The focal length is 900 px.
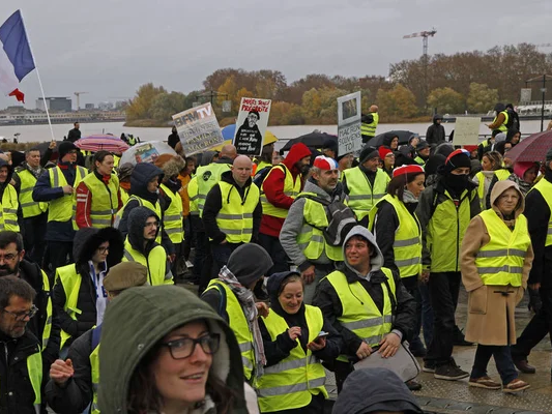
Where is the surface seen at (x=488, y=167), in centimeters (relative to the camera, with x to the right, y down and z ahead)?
(263, -49, 1112)

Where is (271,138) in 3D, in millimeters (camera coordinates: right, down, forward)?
(-70, -1157, 15095)

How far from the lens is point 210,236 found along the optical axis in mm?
9921

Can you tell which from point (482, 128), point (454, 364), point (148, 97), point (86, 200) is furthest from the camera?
point (148, 97)

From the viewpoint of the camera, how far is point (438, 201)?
818 centimetres

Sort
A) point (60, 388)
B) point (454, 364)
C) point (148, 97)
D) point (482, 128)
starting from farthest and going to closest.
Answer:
point (148, 97), point (482, 128), point (454, 364), point (60, 388)

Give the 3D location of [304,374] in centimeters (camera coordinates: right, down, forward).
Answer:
(19, 107, 573)

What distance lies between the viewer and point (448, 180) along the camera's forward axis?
8104 millimetres

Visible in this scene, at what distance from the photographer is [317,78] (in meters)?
54.5

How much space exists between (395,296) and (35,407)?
8.45ft

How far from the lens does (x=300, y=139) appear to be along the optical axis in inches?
702

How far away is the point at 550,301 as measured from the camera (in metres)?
7.70

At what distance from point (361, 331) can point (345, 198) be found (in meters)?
3.30

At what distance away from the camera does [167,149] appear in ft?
44.5

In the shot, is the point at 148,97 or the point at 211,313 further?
the point at 148,97

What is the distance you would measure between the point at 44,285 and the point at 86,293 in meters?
0.34

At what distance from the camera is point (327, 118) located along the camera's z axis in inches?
1626

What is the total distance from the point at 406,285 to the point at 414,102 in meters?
36.8

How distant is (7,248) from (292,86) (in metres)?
46.3

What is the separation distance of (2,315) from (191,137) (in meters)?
9.17

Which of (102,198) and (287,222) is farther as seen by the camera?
(102,198)

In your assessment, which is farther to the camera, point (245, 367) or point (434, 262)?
point (434, 262)

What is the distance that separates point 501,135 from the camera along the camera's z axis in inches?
632
